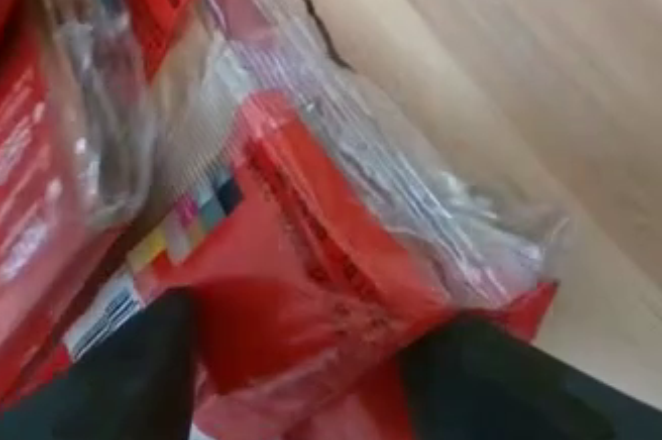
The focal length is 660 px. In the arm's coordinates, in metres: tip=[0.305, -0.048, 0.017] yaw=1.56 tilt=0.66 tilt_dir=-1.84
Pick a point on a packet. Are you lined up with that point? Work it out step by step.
Packet: pixel (295, 285)
Spot straight below the gripper: (306, 308)
Offset right in the image ≈ 0.005 m
Offset up in the image ≈ 0.008 m
Image right, in the arm's axes = (cos(yaw), sin(yaw)) = (cos(1.56), sin(1.56)) = (0.011, 1.000)
Image up, in the arm's axes = (-sin(yaw), cos(yaw)) = (-1.000, 0.011)
Move = offset right × image right + offset up × image up = 0.005 × (0.011, 1.000) + 0.008 × (-1.000, 0.011) = (-0.008, 0.005) m
New position = tip + move = (0.305, -0.048) + (-0.008, 0.005) = (0.297, -0.043) m
Distance to move = √((-0.008)² + 0.005²) = 0.009 m
Lined up (within 0.02 m)? 0.009 < 0.02, so yes
